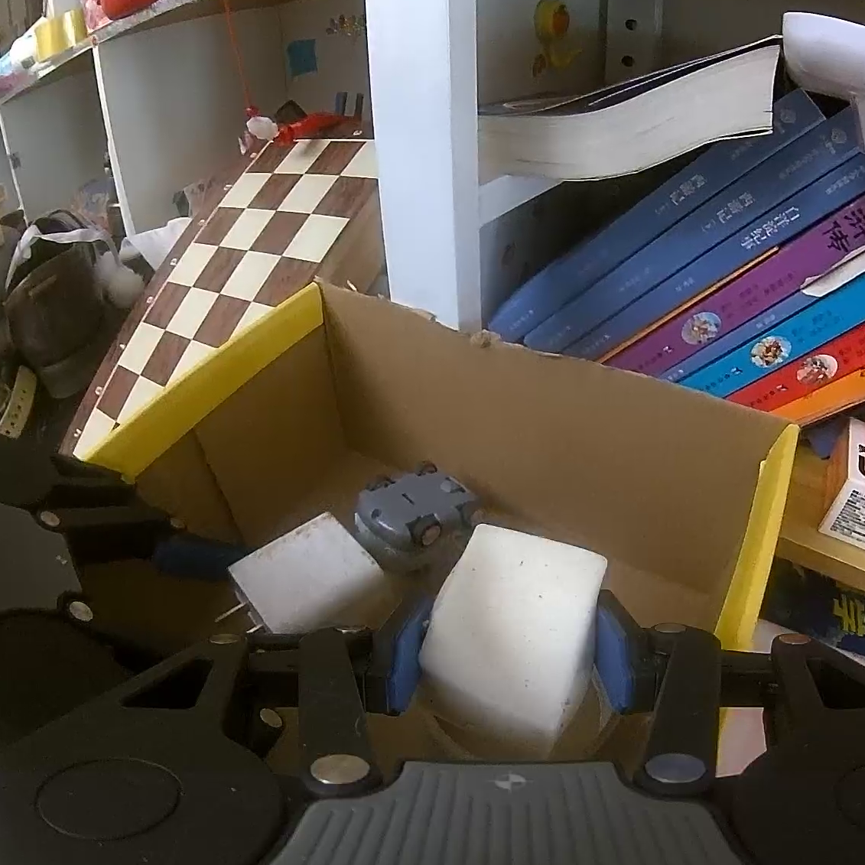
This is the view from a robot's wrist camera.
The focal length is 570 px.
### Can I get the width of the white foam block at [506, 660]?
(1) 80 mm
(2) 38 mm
(2)

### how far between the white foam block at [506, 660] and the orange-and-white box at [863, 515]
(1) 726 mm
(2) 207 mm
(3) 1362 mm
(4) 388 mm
(2)

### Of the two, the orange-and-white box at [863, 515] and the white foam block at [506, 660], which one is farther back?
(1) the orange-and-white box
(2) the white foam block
(1)

